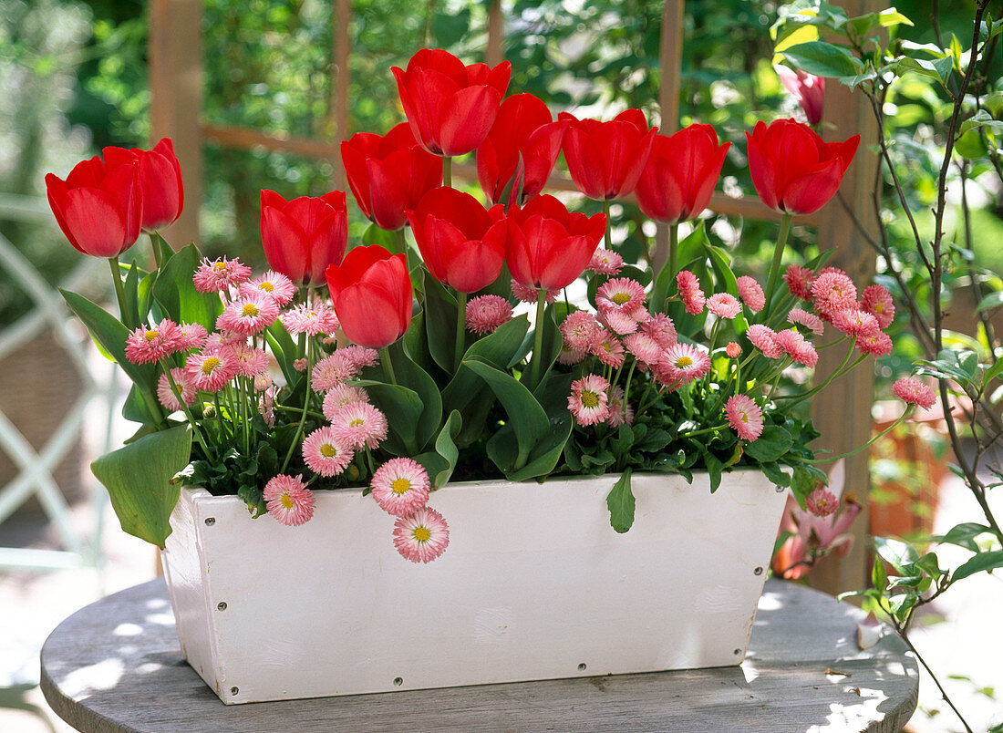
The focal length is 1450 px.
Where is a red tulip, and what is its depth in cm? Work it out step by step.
Location: (450, 99)
Opposite edges: (398, 84), (498, 112)
Size in the image = sqrt((498 - 398)^2 + (112 - 84)^2) = 104 px
True size: about 6.8 cm
Distance from the camera = focal length * true size / size in the image = 1450 * 6.8 / 104 = 94.8 cm
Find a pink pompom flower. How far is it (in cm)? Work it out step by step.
Location: (400, 486)
Opposite edges: (394, 459), (407, 515)
Size in the image = sqrt((407 - 394)^2 + (515 - 459)^2) = 57 px
True size: about 3.6 cm
Distance from the camera = focal length * true size / size in the image = 1450 * 3.6 / 57 = 91.6 cm
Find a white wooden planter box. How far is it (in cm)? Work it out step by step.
Location: (470, 595)
Opposite edges: (173, 605), (765, 565)
Size in the image = sqrt((765 - 173)^2 + (605 - 565)^2) = 593 px
True size: about 41.2 cm
Distance from the camera = focal length * true size / size in the image = 1450 * 41.2 / 593 = 100.7 cm
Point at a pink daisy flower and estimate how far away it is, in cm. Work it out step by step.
Location: (248, 314)
Opposite edges: (216, 324), (278, 307)
Size in the image = sqrt((278 - 216)^2 + (324 - 307)^2) = 64 px
True size: about 4.2 cm
Distance from the camera = focal length * true size / size in the image = 1450 * 4.2 / 64 = 95.2 cm
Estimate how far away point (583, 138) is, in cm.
98.1
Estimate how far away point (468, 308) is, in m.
0.991
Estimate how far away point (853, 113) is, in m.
1.381
